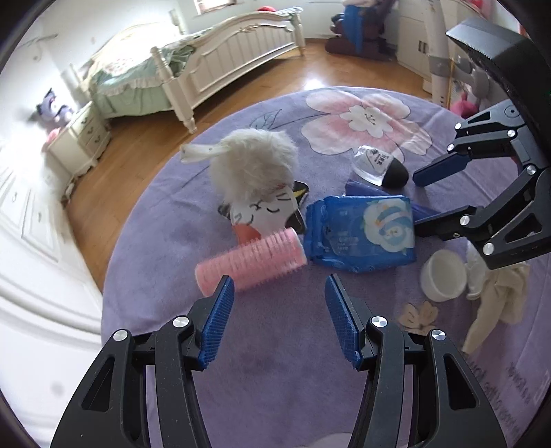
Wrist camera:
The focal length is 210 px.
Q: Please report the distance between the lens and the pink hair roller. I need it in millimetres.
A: 129
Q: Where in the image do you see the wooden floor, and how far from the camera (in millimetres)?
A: (144, 151), 1340 mm
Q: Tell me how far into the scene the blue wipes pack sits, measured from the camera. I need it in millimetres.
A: 138
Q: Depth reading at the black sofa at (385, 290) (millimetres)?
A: not in this picture
